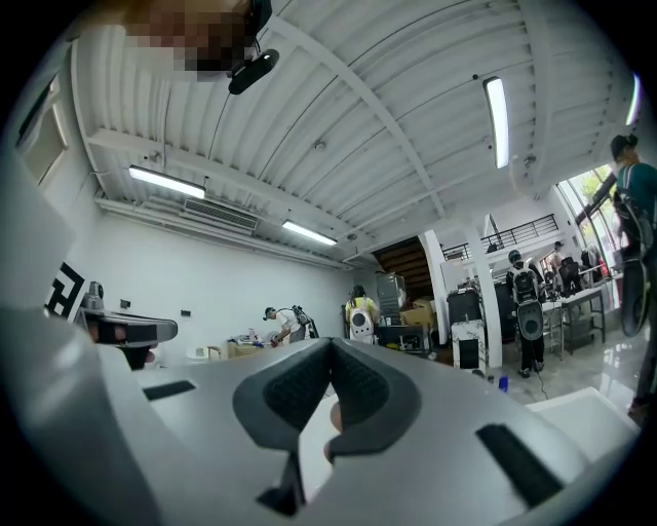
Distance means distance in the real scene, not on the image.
The distance separating the spot at pixel (408, 314) and the spot at pixel (331, 119) is roughly 3.32 m.
The nearer to the camera, of the spot at pixel (331, 119) and the spot at pixel (404, 217), is the spot at pixel (331, 119).
The camera sees the spot at pixel (227, 310) at a depth of 2.61 m.
The spot at pixel (443, 158) sits 1.61 m from the camera.
The camera is separated from the spot at pixel (408, 314) by 2.82 m.
The scene depth at the spot at pixel (252, 291) is 3.06 m.
